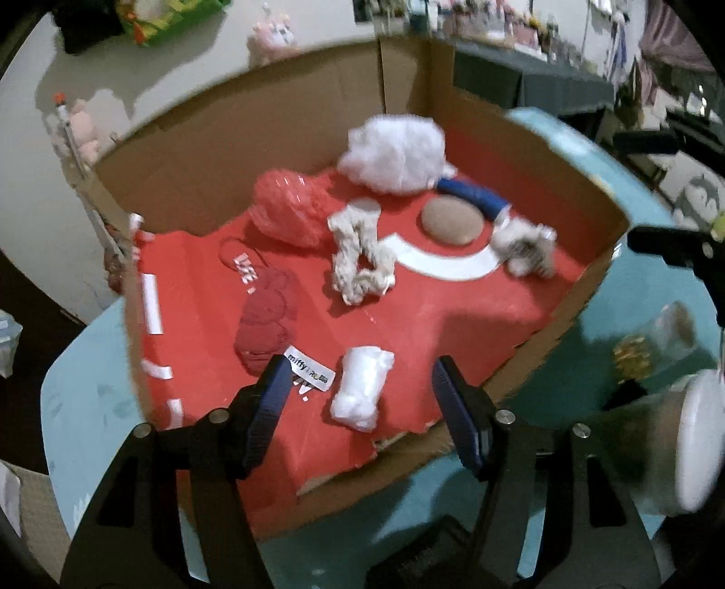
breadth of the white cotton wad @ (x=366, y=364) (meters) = 0.024
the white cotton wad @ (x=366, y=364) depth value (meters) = 0.155
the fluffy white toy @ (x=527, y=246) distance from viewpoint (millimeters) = 202
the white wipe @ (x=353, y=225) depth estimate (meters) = 0.206
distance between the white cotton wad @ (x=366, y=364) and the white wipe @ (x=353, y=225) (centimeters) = 10.4
